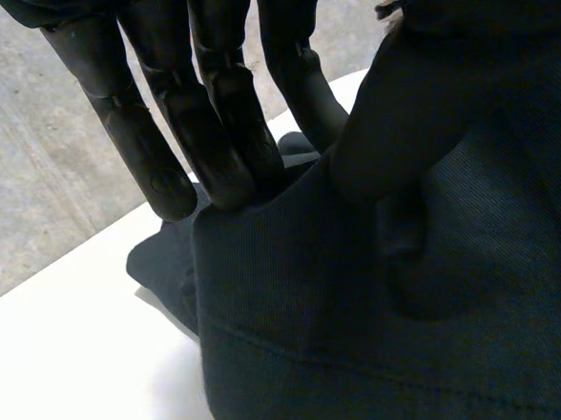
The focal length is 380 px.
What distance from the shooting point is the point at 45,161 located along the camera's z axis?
474 millimetres

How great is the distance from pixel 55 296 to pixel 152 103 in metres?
0.330

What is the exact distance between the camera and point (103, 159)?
525mm

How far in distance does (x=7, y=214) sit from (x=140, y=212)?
0.156 meters

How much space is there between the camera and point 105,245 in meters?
0.449

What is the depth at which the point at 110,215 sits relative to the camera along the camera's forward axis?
0.531 m

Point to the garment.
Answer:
[396,344]

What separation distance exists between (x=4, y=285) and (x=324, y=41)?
30.72 inches

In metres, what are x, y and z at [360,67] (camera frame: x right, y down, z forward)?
(0.205, -0.369, 0.969)

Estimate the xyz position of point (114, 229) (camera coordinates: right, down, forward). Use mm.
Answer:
(-224, 26, 500)

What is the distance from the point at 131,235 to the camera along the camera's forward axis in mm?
439

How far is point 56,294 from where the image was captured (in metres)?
0.361

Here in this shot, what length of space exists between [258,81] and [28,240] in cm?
47.9

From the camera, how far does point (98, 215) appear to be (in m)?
0.520

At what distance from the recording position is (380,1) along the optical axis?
1.038 m
